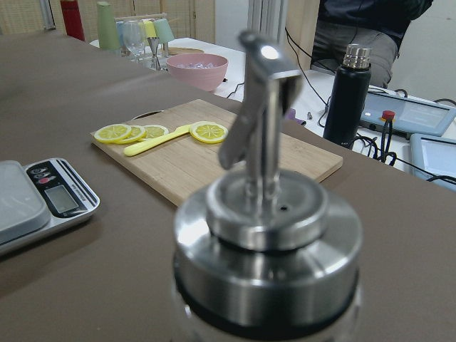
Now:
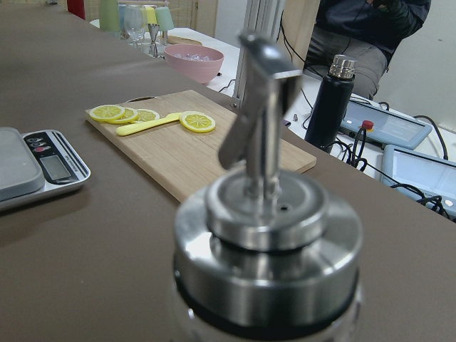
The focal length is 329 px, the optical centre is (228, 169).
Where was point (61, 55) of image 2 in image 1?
[63, 79]
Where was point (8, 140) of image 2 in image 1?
[9, 175]
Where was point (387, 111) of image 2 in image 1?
[406, 98]
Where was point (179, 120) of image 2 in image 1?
[189, 133]
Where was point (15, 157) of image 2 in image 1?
[17, 193]
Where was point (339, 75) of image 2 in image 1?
[354, 65]
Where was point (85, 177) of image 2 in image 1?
[94, 206]
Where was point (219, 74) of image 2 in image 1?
[224, 80]
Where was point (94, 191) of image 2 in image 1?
[105, 220]
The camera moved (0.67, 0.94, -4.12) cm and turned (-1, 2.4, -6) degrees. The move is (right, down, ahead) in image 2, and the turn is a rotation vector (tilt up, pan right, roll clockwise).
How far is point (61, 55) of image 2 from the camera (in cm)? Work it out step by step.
Match in image 1: (63, 79)
Lens distortion: small
Corrected for the turn = (63, 79) rotated by (1, -2.4, 6) degrees = (55, 53)
Shift in x = 55 − 61 = -6 px, too small to triangulate
Depth ≈ 83.5 cm
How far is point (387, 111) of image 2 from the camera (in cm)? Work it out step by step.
Match in image 1: (406, 98)
Lens distortion: small
Corrected for the turn = (406, 98) rotated by (1, -2.4, 6) degrees = (396, 112)
Shift in x = 396 − 387 = 9 px, too small to triangulate
Depth ≈ 102.5 cm
